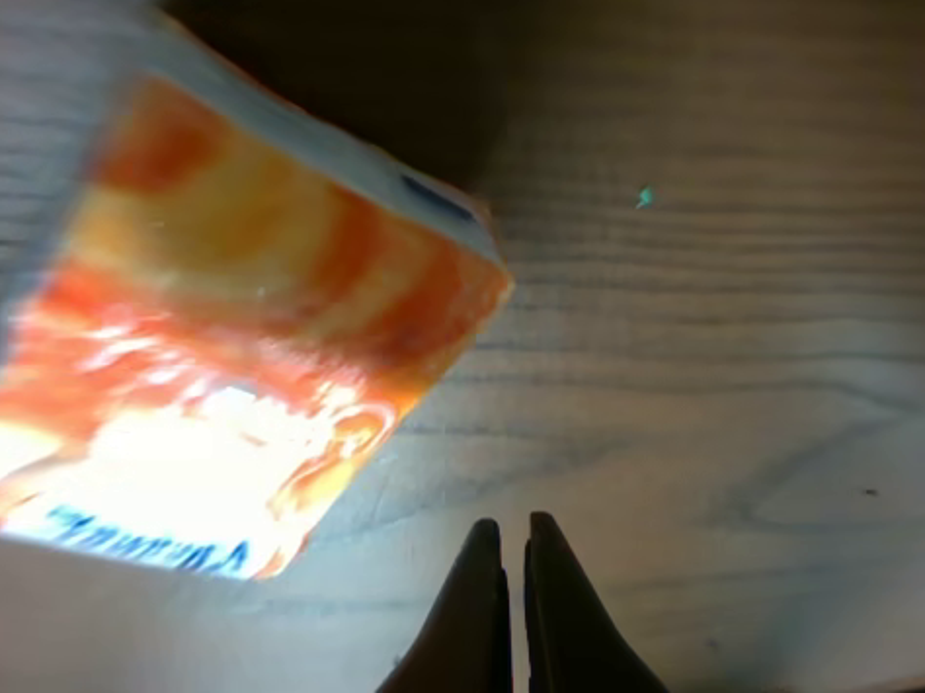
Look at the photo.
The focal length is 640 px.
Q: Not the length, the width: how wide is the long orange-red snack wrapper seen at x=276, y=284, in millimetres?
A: 48 mm
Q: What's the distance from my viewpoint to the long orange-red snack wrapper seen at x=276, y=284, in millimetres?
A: 79 mm
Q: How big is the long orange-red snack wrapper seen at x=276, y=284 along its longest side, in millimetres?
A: 73 mm
